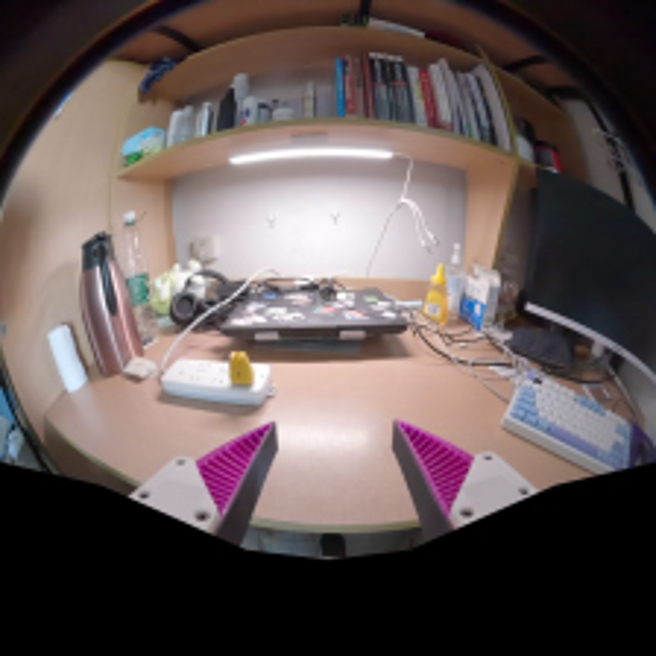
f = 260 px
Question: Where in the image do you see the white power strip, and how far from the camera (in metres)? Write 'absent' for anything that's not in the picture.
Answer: (215, 379), 0.350 m

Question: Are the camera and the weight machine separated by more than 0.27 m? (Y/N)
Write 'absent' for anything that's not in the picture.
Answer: absent

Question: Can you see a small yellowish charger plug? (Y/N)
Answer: Y

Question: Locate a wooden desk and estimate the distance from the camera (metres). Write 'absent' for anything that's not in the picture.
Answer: (329, 411), 0.340 m

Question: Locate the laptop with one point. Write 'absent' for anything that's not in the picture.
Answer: (314, 314)

